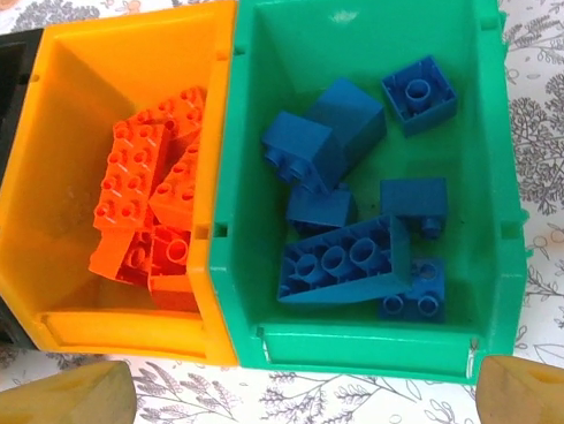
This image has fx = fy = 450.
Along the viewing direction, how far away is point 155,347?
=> About 23.3 centimetres.
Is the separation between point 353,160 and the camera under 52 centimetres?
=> Yes.
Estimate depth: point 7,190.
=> About 23.2 centimetres.
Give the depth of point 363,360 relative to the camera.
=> About 19.9 centimetres.
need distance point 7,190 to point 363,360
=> About 19.5 centimetres.
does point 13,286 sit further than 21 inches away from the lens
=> No.
